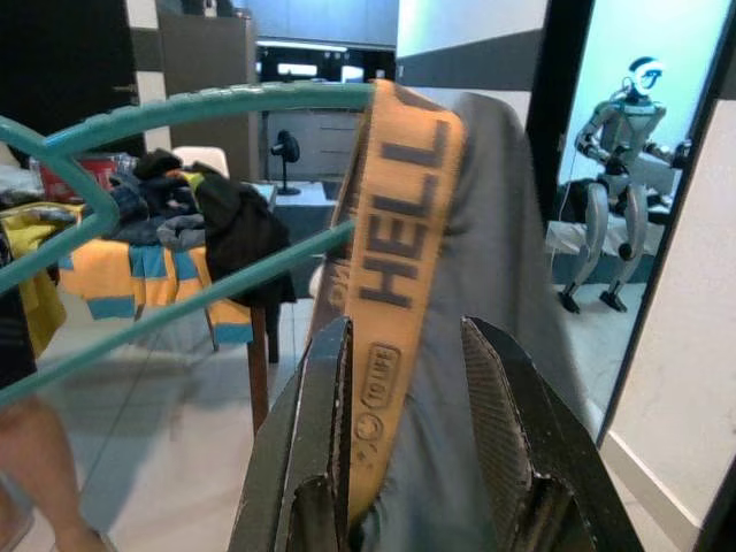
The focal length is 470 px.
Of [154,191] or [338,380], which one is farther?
[154,191]

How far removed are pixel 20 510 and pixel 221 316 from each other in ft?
2.21

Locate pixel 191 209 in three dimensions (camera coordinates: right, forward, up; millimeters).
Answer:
(-363, 970, 130)

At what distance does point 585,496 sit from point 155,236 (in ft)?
3.16

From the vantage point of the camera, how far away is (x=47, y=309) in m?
0.93

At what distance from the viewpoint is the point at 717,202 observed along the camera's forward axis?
0.92 m

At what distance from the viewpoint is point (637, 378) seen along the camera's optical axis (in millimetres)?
1106

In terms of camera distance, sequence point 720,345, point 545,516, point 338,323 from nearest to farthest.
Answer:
point 545,516
point 338,323
point 720,345

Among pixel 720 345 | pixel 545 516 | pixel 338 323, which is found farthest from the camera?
pixel 720 345

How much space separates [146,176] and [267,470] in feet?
3.45

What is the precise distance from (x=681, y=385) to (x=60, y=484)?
4.180ft

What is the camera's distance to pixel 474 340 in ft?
0.33

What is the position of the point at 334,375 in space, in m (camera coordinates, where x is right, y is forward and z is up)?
(-0.006, 0.084, -0.019)

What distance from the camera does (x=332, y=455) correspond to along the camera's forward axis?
7.0 centimetres

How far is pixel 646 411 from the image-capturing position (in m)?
1.08

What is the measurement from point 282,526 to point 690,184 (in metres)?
1.17

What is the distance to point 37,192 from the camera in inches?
44.45

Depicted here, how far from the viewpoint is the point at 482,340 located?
9.5cm

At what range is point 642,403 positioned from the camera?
3.583ft

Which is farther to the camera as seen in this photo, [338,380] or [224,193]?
[224,193]

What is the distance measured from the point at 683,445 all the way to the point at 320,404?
1179mm

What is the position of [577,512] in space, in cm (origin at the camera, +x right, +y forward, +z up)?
(2.9, 6.4, -3.3)

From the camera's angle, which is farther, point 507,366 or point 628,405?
point 628,405
